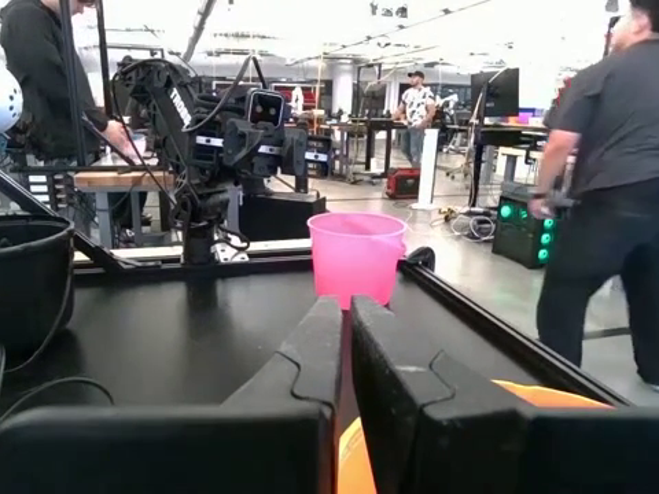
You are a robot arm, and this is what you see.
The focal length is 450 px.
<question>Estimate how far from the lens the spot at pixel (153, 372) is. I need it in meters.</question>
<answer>0.459 meters or so.</answer>
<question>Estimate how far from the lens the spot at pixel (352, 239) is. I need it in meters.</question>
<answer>0.595 meters or so.</answer>
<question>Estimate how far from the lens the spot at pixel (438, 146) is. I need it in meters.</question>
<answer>5.062 meters or so.</answer>
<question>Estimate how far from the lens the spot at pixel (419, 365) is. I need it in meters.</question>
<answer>0.071 meters or so.</answer>
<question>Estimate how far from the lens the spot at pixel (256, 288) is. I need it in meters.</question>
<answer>0.697 meters or so.</answer>
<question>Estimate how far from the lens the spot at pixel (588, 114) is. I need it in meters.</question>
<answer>1.615 meters or so.</answer>
